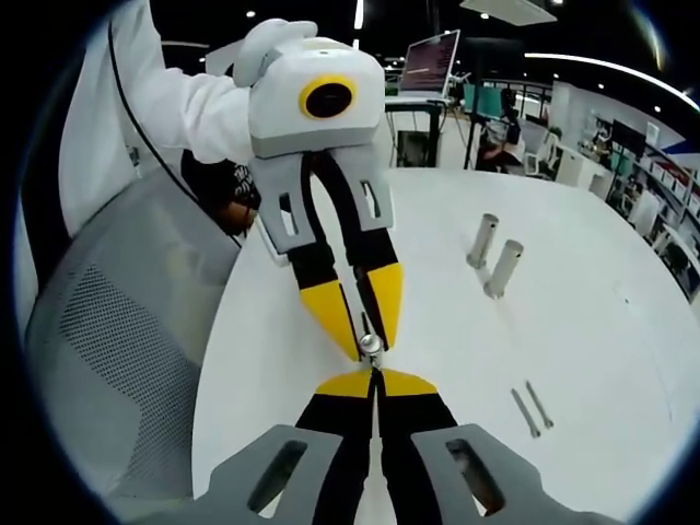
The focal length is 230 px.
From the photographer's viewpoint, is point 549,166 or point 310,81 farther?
point 549,166

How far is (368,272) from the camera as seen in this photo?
12.5 cm

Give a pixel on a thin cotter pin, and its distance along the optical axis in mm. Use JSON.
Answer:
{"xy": [373, 372], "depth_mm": 110}

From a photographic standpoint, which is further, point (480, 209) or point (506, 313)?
point (480, 209)

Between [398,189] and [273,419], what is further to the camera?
[398,189]

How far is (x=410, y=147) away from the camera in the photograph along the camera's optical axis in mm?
2152

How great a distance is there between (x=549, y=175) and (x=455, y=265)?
3566 millimetres

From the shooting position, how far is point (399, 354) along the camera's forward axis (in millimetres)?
183

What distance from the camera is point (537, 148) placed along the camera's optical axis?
68.96 inches

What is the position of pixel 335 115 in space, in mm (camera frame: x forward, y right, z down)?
(98, -15, -76)

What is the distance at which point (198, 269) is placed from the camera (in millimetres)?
227

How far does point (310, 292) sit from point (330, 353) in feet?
0.312

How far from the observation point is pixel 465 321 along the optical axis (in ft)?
0.671

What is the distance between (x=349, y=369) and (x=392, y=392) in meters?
0.098

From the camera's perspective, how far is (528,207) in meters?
0.394

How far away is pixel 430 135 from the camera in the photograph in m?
0.733

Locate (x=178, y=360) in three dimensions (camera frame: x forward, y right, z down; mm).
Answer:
(159, -186, 93)

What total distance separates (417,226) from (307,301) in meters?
0.248
